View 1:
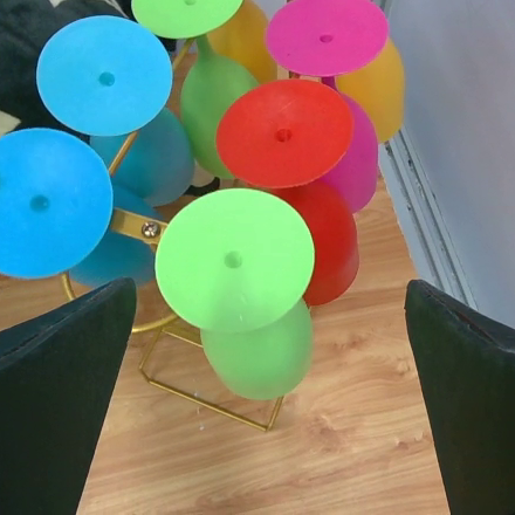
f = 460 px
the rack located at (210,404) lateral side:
left
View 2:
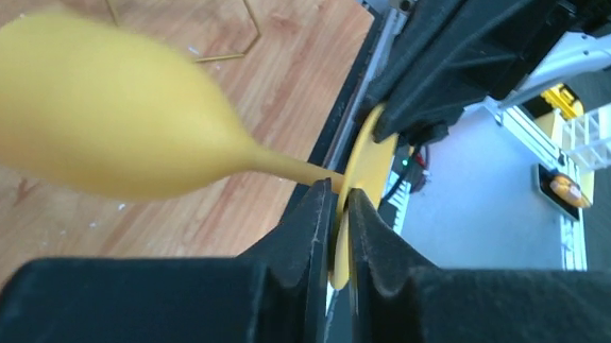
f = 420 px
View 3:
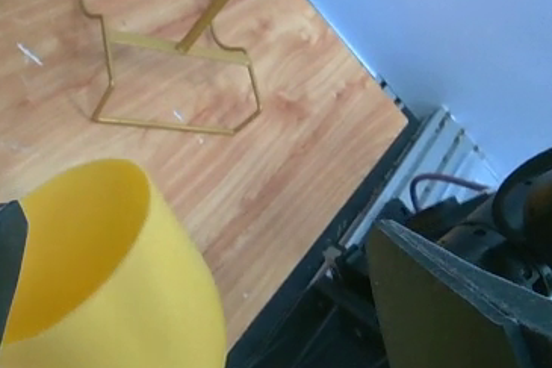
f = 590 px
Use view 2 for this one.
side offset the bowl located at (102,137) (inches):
left: 3
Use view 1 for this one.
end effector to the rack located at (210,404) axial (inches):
4
